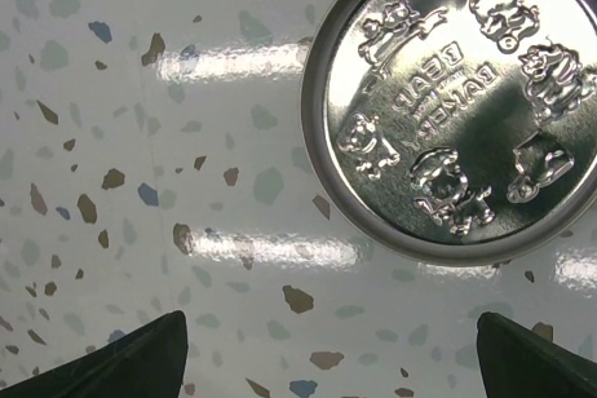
<question>How far are you from the lid @ (471, 78)? Measure from the fingertips. (Unit: metres)</question>
<answer>0.134</answer>
